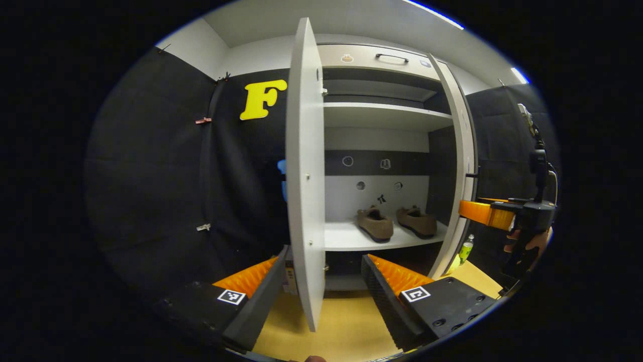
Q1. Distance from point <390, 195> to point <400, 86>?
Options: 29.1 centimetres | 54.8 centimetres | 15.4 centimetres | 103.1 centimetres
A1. 54.8 centimetres

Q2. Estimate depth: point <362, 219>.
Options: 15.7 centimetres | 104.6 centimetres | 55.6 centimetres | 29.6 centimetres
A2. 55.6 centimetres

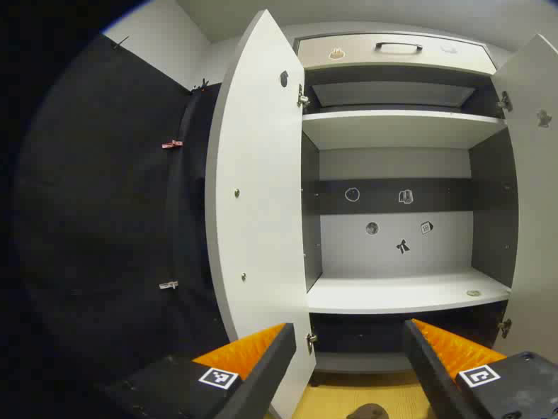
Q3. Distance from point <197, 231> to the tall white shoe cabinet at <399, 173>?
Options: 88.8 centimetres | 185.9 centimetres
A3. 88.8 centimetres

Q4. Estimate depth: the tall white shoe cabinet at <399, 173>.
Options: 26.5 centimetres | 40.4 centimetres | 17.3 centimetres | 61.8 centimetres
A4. 61.8 centimetres

